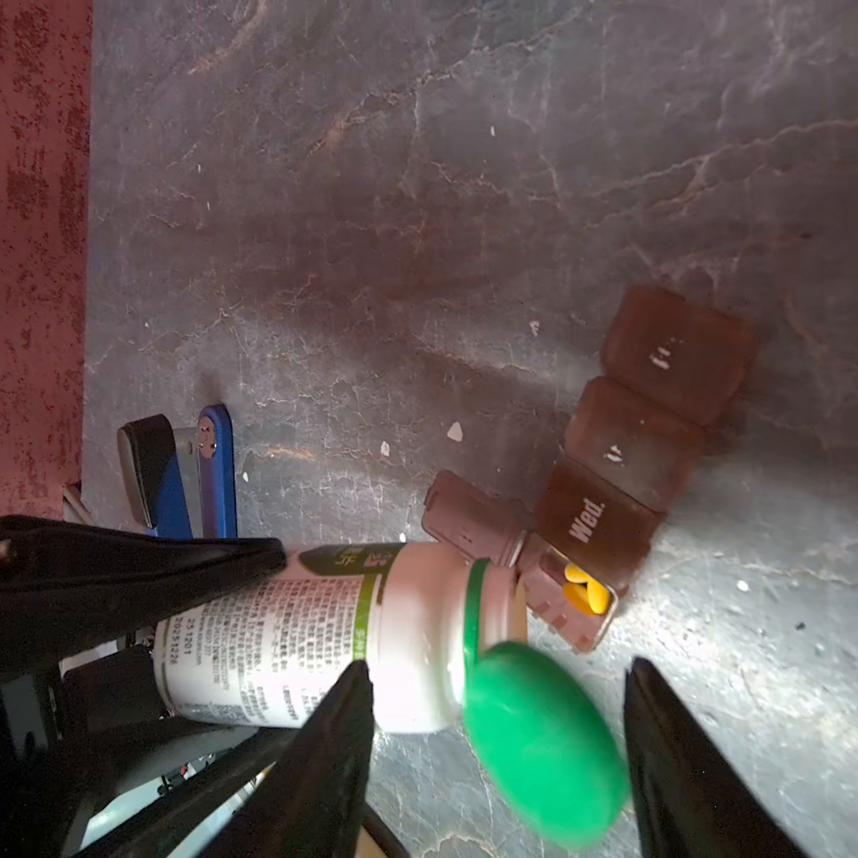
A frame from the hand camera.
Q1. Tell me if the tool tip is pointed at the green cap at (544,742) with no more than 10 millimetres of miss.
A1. no

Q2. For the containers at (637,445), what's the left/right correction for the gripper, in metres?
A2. From here, 0.047 metres right.

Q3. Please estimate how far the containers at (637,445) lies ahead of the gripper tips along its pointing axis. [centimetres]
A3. Something like 6.8 centimetres.

